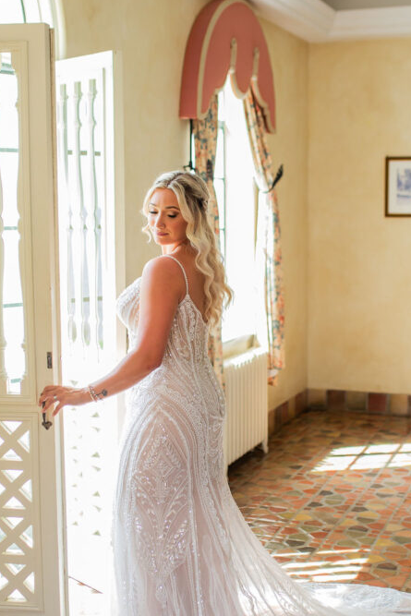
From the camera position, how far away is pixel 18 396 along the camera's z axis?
334cm

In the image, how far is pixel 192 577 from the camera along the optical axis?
10.5 feet

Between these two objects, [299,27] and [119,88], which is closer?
[119,88]

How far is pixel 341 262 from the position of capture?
26.0 feet

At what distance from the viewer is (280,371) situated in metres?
7.23

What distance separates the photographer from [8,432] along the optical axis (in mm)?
3363

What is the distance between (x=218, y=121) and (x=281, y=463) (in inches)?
96.7

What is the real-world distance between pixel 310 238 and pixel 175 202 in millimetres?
4875

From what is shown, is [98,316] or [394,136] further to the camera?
[394,136]

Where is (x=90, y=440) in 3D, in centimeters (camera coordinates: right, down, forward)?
(-55, 64, 425)

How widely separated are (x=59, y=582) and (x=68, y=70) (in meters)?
2.26

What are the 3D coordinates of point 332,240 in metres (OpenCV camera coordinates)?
(1.15, -0.61, 7.95)

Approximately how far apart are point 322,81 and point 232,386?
336 centimetres

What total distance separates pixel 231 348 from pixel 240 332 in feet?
0.94

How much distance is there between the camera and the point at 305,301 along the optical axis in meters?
8.02

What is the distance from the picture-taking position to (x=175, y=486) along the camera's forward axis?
3.25 meters

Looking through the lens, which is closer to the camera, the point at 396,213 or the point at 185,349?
the point at 185,349

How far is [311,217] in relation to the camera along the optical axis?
8.01m

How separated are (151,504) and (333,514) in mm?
2167

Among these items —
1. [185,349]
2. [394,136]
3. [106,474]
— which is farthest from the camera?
[394,136]

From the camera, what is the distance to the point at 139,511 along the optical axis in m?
3.25

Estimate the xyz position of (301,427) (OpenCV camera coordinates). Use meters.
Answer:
(0.81, 1.01, 7.39)

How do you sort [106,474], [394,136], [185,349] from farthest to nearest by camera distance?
[394,136], [106,474], [185,349]
